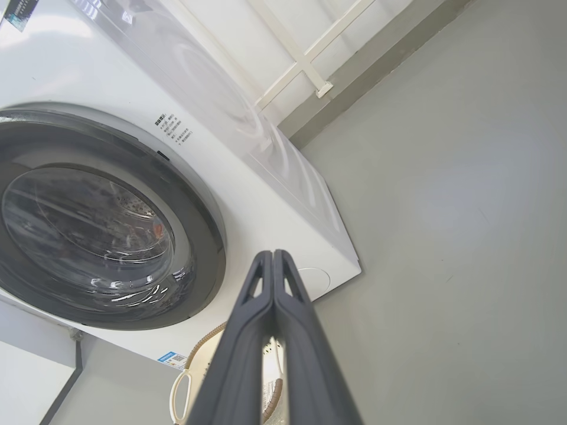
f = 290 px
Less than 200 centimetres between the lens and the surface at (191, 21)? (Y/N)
Y
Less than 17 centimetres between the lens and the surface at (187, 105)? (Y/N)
N
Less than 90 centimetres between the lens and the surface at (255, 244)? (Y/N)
Y
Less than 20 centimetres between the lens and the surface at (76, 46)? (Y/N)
N
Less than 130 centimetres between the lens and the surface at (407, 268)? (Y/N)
Y
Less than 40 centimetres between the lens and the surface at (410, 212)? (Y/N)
N
